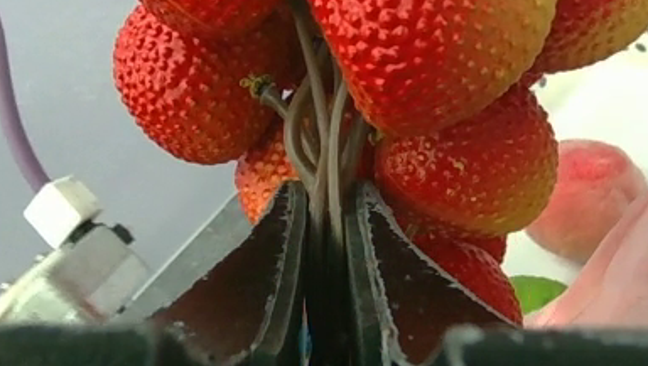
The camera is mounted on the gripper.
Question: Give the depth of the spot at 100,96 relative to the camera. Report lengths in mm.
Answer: Close to 748 mm.

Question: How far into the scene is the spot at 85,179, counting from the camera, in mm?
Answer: The spot at 85,179 sits about 764 mm away.

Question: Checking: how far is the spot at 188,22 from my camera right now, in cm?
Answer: 12.1 cm, roughly.

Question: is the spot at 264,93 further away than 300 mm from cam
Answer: Nope.

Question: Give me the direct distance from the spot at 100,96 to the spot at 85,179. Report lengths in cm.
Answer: The distance is about 8.8 cm.

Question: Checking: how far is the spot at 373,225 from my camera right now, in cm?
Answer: It's about 11.5 cm away.

